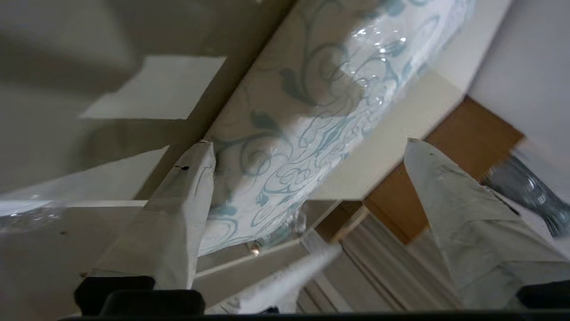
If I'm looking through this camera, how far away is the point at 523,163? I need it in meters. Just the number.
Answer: 0.689
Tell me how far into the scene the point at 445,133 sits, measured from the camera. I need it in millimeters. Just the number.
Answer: 669
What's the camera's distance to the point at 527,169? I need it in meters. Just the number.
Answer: 0.683
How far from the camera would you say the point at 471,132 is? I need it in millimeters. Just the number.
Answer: 647
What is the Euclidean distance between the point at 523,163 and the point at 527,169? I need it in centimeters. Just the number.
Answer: 1.7
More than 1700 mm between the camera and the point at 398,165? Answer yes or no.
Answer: no
